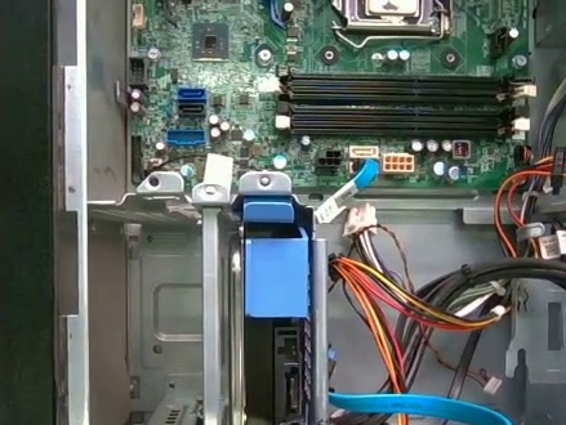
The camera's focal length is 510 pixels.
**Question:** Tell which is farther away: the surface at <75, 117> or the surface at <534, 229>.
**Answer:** The surface at <534, 229>

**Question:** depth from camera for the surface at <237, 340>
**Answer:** 17.6 centimetres

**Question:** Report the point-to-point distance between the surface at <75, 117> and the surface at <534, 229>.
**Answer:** 25.1 centimetres

